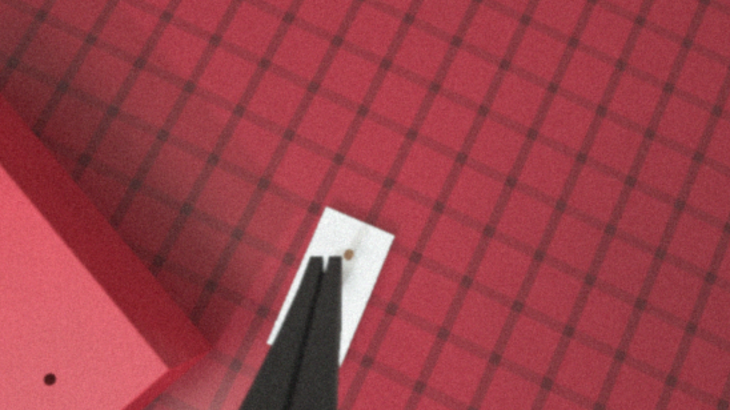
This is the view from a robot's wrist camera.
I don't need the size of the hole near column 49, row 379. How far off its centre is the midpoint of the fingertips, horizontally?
0.10m
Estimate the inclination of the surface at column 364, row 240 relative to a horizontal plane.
0°
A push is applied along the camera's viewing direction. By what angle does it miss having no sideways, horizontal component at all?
9°
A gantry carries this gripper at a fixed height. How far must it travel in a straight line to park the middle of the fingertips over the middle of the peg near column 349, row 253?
0.02m
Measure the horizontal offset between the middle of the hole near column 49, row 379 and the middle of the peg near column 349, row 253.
0.11m
